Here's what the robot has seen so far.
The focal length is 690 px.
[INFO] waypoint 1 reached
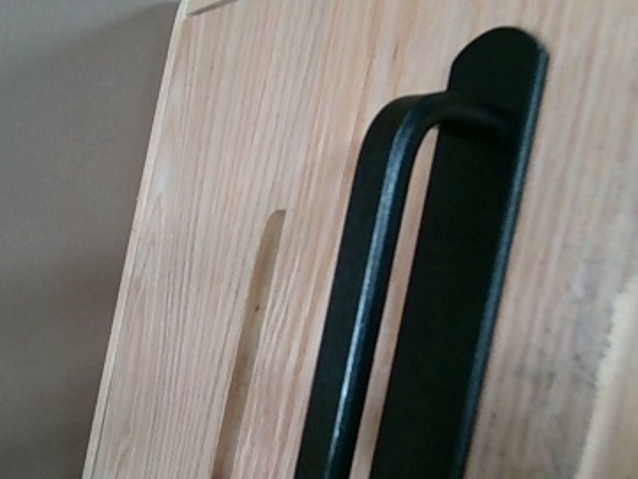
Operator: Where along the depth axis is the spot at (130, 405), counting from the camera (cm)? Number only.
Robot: 34.8
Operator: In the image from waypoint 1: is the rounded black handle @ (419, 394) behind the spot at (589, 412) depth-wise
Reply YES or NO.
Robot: YES
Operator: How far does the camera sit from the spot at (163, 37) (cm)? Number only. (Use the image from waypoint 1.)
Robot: 38.5
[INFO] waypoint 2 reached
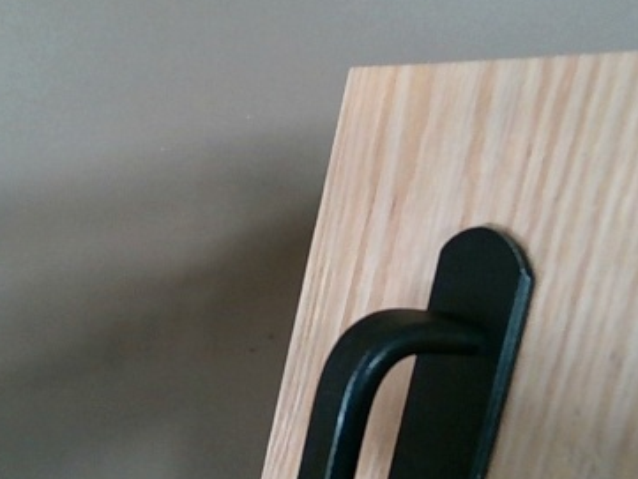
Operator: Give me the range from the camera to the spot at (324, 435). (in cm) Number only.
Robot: 15.6
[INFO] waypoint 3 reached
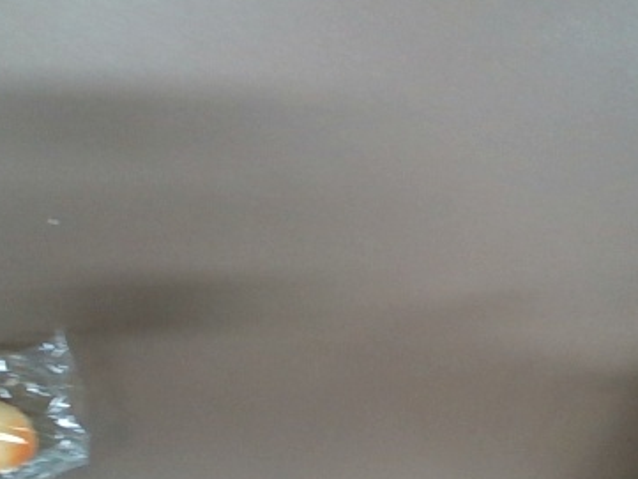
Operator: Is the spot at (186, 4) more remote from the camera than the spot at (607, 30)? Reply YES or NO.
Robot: NO
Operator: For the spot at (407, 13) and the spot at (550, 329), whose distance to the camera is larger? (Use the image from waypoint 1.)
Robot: spot at (407, 13)
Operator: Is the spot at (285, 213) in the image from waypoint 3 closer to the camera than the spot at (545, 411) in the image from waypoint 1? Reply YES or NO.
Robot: NO
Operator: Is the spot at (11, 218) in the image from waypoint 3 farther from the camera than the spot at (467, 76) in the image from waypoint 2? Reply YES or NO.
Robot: YES
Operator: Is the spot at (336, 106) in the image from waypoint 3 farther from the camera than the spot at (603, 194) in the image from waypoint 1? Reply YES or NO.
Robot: YES
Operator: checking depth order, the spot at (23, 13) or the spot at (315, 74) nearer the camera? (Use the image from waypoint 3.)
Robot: spot at (23, 13)
